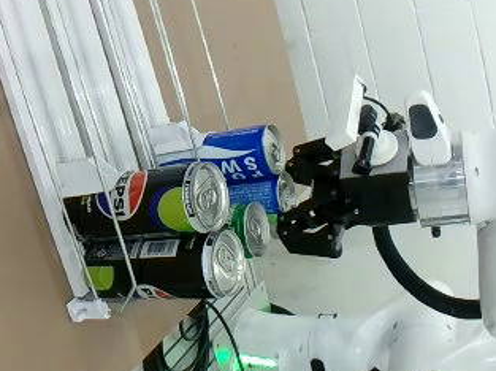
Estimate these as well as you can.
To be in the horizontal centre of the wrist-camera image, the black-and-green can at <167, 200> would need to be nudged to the right.
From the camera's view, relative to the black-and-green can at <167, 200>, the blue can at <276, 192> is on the right.
